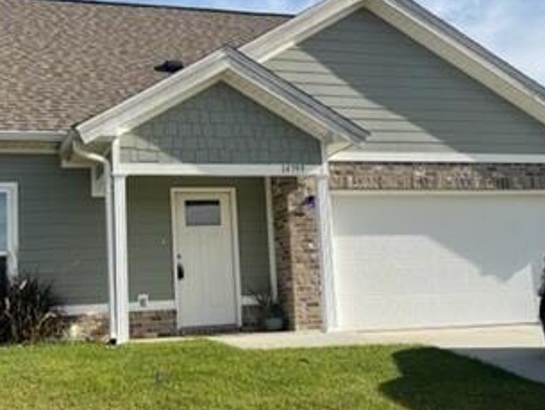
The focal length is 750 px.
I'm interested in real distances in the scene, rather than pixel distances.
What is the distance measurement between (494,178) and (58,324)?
7.73 m

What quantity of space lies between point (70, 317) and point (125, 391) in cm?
480

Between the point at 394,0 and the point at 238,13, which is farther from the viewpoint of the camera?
the point at 238,13

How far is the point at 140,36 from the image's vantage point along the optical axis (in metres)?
14.8

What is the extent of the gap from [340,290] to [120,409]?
6.40 m

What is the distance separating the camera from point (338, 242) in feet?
40.6

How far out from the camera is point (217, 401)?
21.5 feet

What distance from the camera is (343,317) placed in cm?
1220

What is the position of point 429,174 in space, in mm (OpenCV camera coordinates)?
(2714, -531, 12990)

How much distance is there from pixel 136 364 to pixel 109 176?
10.6 ft

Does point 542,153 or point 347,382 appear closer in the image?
point 347,382

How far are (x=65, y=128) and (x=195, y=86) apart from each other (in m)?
2.20

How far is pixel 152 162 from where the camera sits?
1044 cm

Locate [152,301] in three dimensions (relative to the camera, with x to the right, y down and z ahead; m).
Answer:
(-1.89, 1.52, 11.93)

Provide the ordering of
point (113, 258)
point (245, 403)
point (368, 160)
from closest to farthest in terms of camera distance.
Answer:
point (245, 403)
point (113, 258)
point (368, 160)

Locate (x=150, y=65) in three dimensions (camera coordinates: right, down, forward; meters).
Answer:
(-2.24, -2.57, 13.74)

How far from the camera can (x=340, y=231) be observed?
12.4 meters

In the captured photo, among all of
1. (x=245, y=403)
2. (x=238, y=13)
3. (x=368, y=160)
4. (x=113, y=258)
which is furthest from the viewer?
(x=238, y=13)

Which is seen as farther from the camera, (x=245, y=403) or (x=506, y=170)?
(x=506, y=170)

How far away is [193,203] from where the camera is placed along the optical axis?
40.7ft

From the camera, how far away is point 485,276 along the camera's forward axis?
517 inches

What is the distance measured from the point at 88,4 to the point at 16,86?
427 cm

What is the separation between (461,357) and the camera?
876cm
